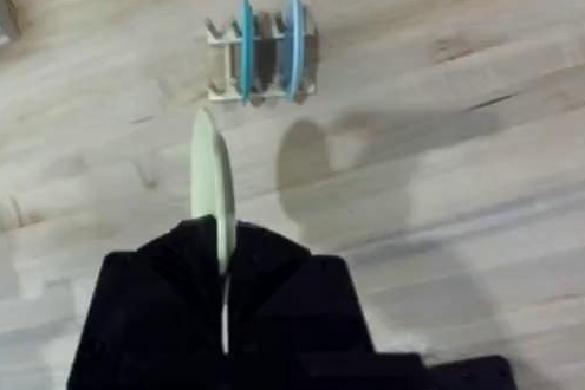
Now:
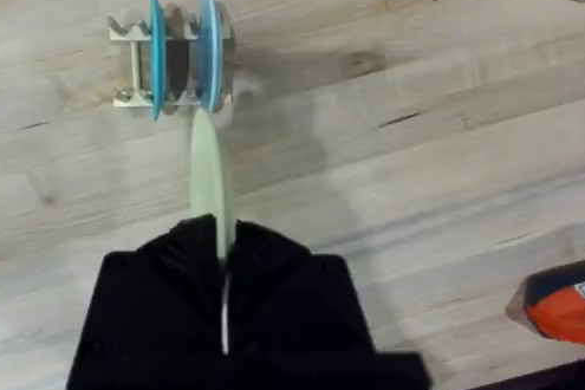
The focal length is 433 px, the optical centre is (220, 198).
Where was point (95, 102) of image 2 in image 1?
[193, 98]
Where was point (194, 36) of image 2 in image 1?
[281, 35]
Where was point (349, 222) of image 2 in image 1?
[437, 208]
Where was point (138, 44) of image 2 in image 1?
[232, 45]
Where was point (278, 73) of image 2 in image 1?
[360, 64]
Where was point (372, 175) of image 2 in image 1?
[462, 160]
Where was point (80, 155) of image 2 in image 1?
[179, 144]
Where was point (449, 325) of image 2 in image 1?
[560, 325]
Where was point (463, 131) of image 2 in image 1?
[565, 112]
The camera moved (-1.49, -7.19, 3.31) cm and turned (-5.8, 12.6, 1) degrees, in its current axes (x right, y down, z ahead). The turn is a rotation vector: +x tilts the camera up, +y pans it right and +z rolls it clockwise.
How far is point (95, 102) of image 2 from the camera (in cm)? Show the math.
Match in image 1: (193, 98)
Lens distortion: small
With the camera's turn undone = (193, 98) rotated by (5.8, -12.6, -1) degrees = (90, 47)
Parallax in y = 47 - 102 = -55 px
Pixels from centre = 47 - 198 = -151 px
Depth = (focal length × move down - pixels from centre × move ahead) / parallax = (433 × (-7.19) - (-151) × 3.31) / (-55) = (-3113.27 - (-499.81)) / (-55) = -2613.46 / (-55) = 47.5 cm
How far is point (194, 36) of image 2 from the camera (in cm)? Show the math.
Match in image 1: (281, 35)
Lens distortion: small
With the camera's turn undone = (281, 35) rotated by (5.8, -12.6, -1) degrees = (182, -16)
Parallax in y = -16 - 36 = -52 px
Pixels from centre = -16 - 198 = -214 px
Depth = (focal length × move down - pixels from centre × move ahead) / parallax = (433 × (-7.19) - (-214) × 3.31) / (-52) = (-3113.27 - (-708.34)) / (-52) = -2404.93 / (-52) = 46.2 cm
